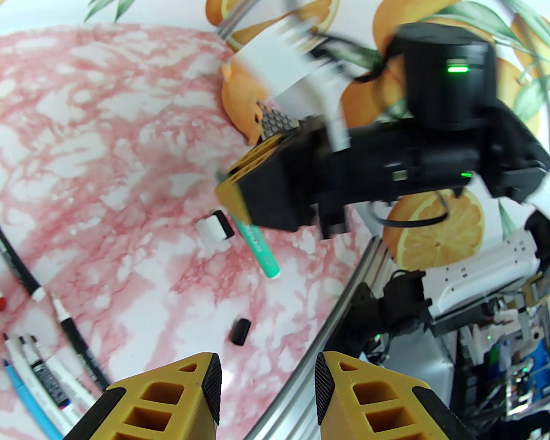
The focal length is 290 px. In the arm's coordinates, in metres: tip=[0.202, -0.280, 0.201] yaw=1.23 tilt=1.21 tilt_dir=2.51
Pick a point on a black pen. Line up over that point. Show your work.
Black pen: at (75, 338)
Where the gripper would land: (123, 372)
Offset right in the image ≈ -0.051 m
Offset up in the image ≈ 0.018 m
Image right, in the arm's axes = (cos(yaw), sin(yaw)) = (cos(1.23), sin(1.23)) = (0.334, 0.942)
Image up, in the arm's axes = (-sin(yaw), cos(yaw)) = (-0.942, 0.334)
Move = offset right × image right + offset up × image up = -0.051 × (0.334, 0.942) + 0.018 × (-0.942, 0.334) = (-0.034, -0.042) m
Target = tip + move = (0.202, -0.280) + (-0.034, -0.042) = (0.168, -0.322) m
Length of the move = √((-0.034)² + (-0.042)²) = 0.054 m
Lined up before the move (within 0.02 m)? 0.054 ≥ 0.02, so no
